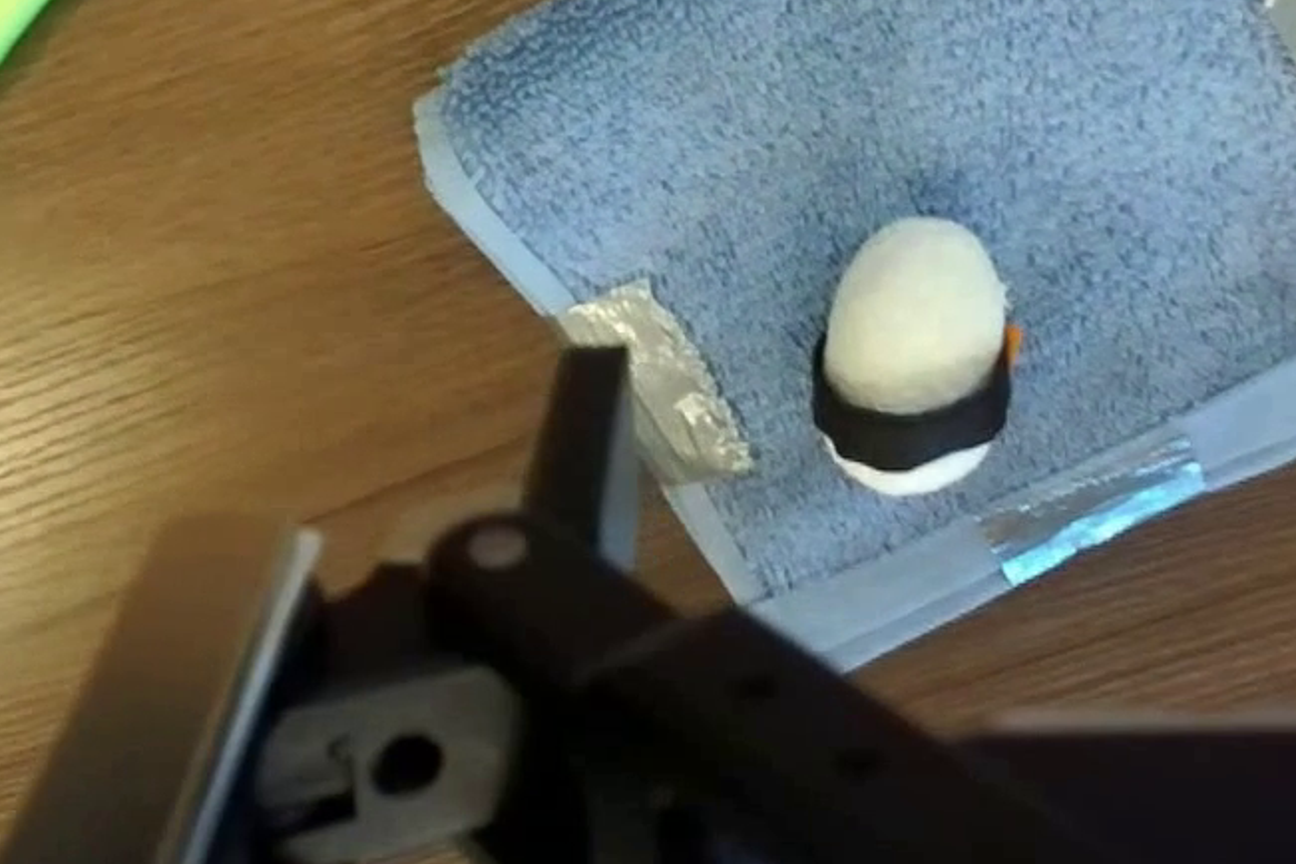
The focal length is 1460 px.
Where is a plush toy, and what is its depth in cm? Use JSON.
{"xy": [916, 343], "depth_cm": 28.2}
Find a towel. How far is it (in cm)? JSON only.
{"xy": [944, 28], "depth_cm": 28.1}
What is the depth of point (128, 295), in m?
0.336
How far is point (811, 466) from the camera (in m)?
0.314
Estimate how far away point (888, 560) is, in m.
0.324
